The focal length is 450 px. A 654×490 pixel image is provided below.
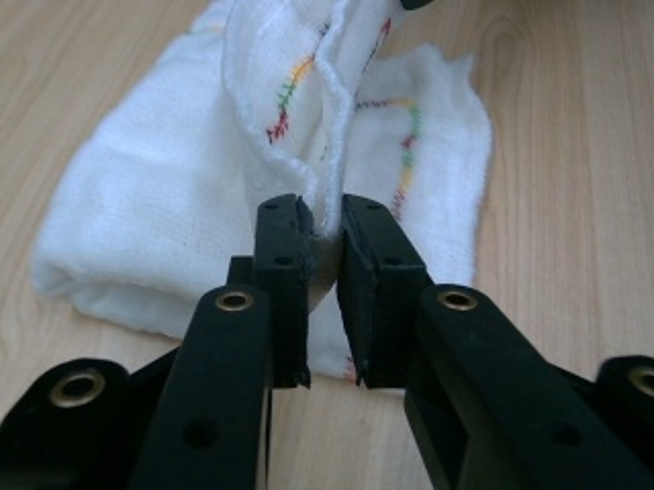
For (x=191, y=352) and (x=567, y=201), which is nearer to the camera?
(x=191, y=352)

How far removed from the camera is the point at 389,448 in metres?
0.13

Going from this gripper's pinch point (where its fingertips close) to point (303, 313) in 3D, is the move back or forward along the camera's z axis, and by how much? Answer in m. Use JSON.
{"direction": "back", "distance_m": 0.027}

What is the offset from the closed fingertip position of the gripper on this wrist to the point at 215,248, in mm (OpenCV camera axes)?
(-29, 5, 24)

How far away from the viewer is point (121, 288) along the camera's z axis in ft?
0.49

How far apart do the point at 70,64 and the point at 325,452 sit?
219 millimetres

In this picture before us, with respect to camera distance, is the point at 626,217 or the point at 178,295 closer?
the point at 178,295

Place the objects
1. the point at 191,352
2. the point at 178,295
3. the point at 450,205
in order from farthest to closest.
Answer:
1. the point at 450,205
2. the point at 178,295
3. the point at 191,352

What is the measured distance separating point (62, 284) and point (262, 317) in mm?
114

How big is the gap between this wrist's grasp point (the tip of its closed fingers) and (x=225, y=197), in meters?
0.04

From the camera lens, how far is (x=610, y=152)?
19.2 cm

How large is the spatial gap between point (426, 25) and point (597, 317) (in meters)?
0.16

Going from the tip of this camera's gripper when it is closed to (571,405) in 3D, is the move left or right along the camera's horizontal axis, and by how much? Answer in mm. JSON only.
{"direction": "right", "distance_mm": 34}

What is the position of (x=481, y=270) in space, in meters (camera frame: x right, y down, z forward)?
(0.055, 0.009, 0.164)

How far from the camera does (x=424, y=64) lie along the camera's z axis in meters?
0.21

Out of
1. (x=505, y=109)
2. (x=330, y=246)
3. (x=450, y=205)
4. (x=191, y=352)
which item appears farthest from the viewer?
(x=505, y=109)

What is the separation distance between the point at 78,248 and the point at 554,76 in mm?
215

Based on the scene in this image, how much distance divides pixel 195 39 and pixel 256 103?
8.6cm

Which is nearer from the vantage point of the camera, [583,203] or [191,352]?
[191,352]

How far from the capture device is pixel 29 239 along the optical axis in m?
0.17

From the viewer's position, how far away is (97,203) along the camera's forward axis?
13.8 centimetres

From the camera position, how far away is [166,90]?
0.519 feet

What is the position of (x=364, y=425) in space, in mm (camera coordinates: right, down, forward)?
(11, 55, 137)

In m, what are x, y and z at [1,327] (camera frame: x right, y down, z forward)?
(-0.116, 0.029, 0.147)

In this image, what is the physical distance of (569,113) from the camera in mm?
202

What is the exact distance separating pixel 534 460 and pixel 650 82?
226 mm

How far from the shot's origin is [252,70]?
0.374ft
